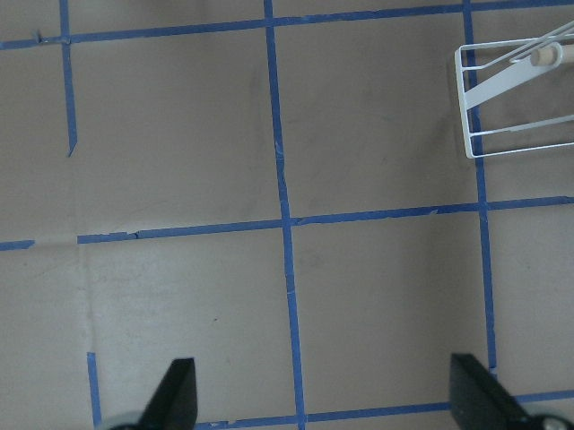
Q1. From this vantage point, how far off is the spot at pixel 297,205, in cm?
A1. 49.5 centimetres

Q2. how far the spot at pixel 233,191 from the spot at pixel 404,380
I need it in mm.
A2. 306 millimetres

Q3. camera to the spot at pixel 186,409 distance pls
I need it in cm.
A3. 13.2 centimetres

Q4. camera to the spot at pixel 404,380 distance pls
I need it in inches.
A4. 19.8 inches

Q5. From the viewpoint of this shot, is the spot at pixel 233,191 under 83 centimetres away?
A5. yes

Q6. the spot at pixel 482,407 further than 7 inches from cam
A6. no

